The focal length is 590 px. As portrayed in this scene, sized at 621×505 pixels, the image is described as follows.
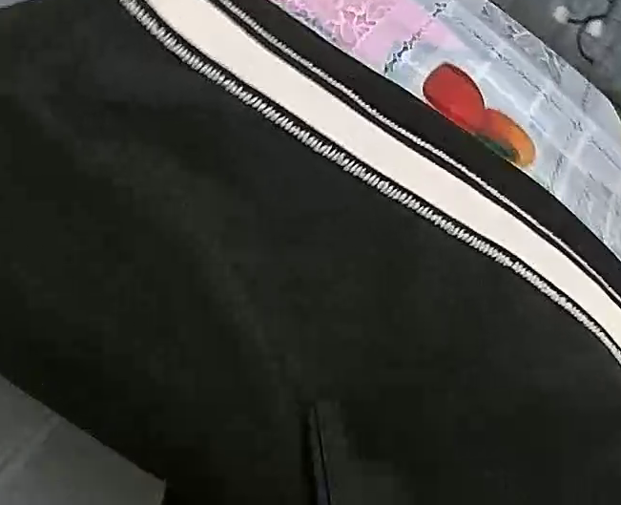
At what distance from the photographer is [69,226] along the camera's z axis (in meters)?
0.12

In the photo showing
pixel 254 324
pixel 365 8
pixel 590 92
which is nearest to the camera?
pixel 254 324

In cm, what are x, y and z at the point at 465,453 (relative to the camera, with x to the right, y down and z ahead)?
(3.9, 4.9, 13.5)

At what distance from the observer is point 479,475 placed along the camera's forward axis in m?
0.13

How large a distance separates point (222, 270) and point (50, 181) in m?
0.04

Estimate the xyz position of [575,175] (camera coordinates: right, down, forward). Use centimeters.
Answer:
(17.4, -5.1, 35.6)

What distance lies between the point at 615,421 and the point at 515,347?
0.138 feet

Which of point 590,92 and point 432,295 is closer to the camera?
point 432,295

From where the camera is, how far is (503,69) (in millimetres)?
372

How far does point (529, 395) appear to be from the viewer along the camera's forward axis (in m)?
0.15

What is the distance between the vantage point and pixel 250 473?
96 millimetres

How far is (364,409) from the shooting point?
132mm

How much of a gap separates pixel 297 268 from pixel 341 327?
0.02m

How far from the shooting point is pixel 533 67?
38.6 cm

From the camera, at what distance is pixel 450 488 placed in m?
0.13

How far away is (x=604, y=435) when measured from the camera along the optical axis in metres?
0.15

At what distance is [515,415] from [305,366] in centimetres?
6.0

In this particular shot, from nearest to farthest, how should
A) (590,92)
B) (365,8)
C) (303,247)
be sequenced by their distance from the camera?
(303,247)
(365,8)
(590,92)

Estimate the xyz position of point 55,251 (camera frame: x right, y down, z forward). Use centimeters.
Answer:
(-5.3, 0.0, 11.5)

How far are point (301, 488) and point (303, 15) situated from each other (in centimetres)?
27.8

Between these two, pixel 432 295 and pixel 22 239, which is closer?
pixel 22 239

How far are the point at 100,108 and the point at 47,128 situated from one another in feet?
0.06

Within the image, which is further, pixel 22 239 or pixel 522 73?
pixel 522 73
